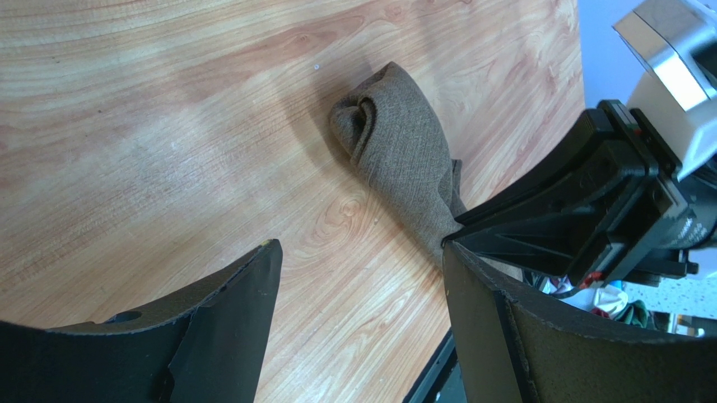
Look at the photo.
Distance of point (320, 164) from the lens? 21.0 cm
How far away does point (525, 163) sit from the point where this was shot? 44.1 cm
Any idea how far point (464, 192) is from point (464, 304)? 23.0 cm
